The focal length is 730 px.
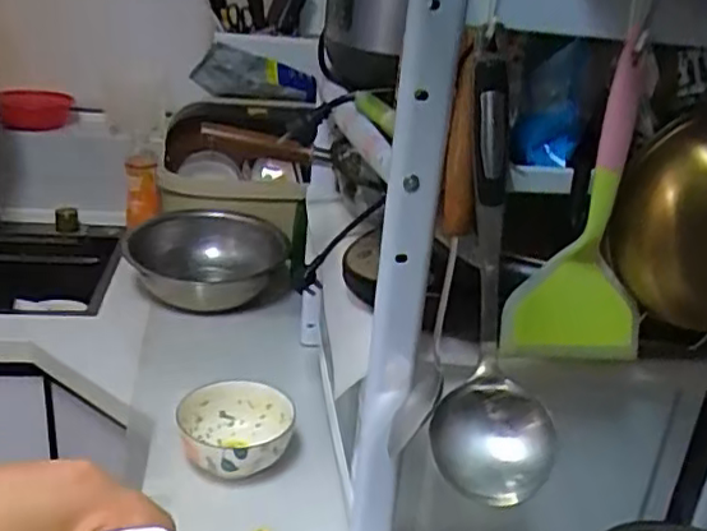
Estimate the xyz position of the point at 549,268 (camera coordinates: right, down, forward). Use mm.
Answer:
(155, 3, 575)

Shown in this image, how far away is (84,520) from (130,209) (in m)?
1.27

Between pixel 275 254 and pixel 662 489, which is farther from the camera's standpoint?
pixel 275 254

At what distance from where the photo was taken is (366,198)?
87.4 centimetres

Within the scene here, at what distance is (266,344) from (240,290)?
0.10m

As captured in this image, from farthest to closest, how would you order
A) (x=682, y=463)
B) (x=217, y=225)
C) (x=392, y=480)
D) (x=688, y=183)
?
1. (x=217, y=225)
2. (x=682, y=463)
3. (x=392, y=480)
4. (x=688, y=183)

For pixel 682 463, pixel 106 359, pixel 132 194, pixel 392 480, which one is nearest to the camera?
pixel 392 480

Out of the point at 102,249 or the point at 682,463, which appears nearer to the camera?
the point at 682,463

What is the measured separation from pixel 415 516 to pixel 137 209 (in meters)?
0.99

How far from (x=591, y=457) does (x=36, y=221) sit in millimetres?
1161

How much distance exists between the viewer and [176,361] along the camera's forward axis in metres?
1.20

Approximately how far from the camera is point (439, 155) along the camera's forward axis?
53.0 cm

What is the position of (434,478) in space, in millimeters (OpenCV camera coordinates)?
(77, 202, 692)

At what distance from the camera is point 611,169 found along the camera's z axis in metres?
0.53

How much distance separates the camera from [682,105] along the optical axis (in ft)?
1.80

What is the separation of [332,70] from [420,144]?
0.36 meters

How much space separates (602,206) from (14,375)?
906 mm

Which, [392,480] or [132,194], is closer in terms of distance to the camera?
[392,480]

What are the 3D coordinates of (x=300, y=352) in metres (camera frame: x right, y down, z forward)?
(-0.085, 0.140, 1.164)

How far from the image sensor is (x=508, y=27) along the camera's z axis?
49.5cm

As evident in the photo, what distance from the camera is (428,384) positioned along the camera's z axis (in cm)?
58.2

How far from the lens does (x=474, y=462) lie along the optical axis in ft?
1.75

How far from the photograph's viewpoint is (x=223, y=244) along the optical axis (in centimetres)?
134.0
